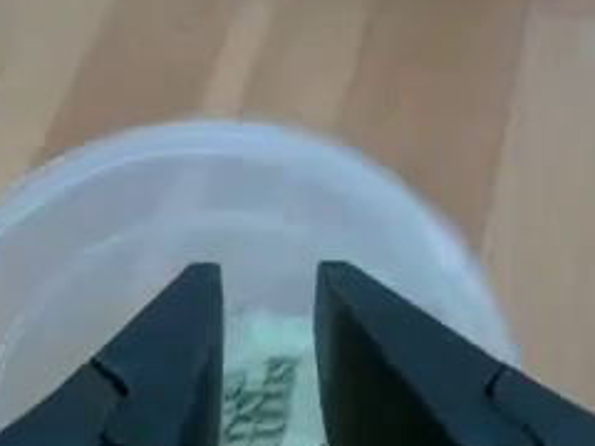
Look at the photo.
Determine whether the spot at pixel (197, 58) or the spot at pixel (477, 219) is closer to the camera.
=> The spot at pixel (477, 219) is nearer.
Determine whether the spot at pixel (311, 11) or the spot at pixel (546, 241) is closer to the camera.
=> The spot at pixel (546, 241) is nearer.
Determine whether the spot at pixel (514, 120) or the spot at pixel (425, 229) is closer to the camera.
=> The spot at pixel (425, 229) is nearer.
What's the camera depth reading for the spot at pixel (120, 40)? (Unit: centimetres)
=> The camera is 27.6 cm from the spot at pixel (120, 40).
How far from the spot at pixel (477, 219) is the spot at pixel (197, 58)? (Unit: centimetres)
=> Approximately 10.6 cm.
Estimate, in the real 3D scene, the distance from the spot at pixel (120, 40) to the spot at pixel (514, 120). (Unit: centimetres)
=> Looks like 13.3 cm.
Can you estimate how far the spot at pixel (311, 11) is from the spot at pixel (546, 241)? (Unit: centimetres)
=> Close to 10.8 cm.
